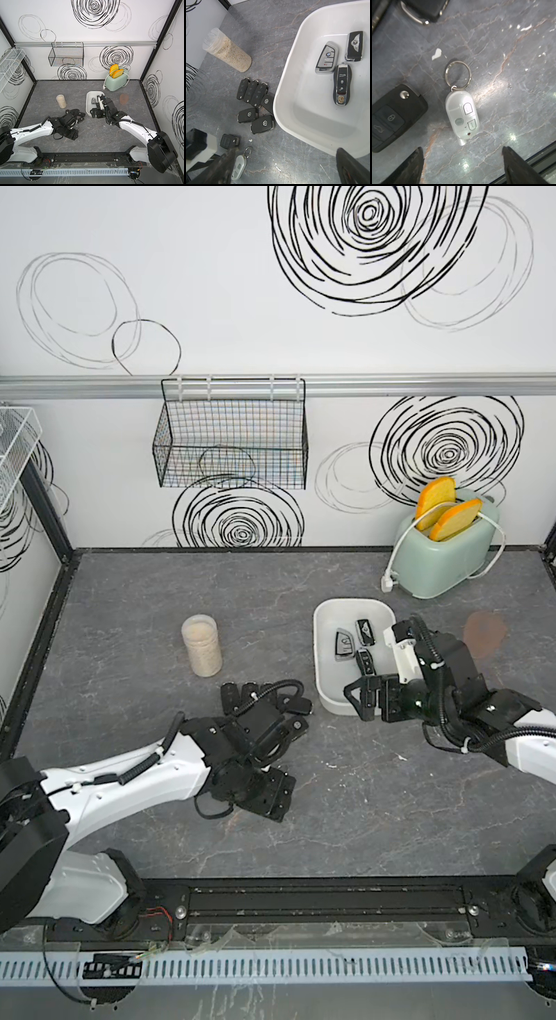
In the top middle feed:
Checking alignment with the white storage box at pixel <317, 127>: does the arm go left or right?
right
How far does the arm still need to advance before the fingertips are even with the white storage box at pixel <317, 127> in inches? Just the number.
3.8
